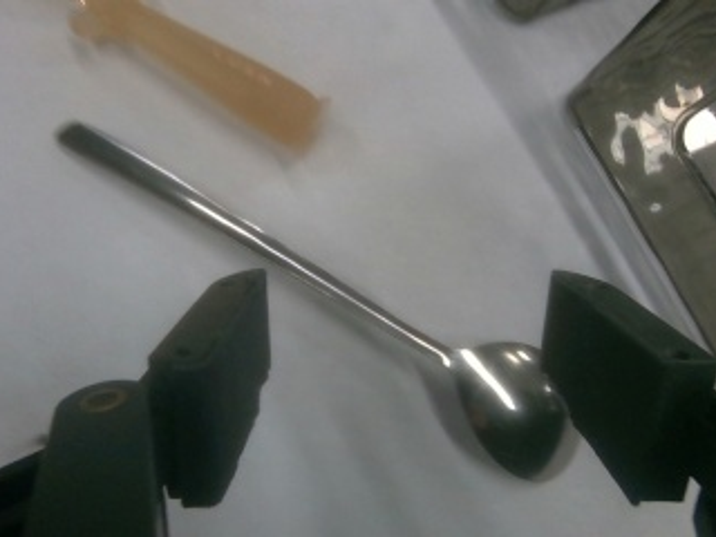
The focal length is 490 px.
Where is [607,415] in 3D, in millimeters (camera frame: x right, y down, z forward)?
(40, 24, 78)

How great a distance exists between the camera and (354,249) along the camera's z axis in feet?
0.509

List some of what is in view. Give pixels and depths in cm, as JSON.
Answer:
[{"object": "shiny steel spoon", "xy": [497, 397], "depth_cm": 14.7}]

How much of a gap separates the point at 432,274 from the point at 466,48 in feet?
0.297

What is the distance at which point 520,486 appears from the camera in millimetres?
147

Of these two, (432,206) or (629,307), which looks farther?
(432,206)

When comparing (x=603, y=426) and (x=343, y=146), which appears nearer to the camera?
(x=603, y=426)

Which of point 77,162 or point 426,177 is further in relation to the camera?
point 426,177

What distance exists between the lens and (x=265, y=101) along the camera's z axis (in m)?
0.151

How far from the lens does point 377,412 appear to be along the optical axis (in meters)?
0.144

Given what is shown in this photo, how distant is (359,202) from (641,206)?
0.332ft

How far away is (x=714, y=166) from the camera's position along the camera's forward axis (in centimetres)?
14.4

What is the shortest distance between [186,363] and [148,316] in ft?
0.263

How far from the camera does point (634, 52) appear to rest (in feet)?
0.498

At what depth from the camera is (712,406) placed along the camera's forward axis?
2.58 inches

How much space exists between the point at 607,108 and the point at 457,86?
0.053 meters

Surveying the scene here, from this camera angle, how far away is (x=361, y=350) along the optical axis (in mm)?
148

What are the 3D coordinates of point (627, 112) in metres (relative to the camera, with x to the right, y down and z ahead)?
(0.091, -0.052, 0.162)
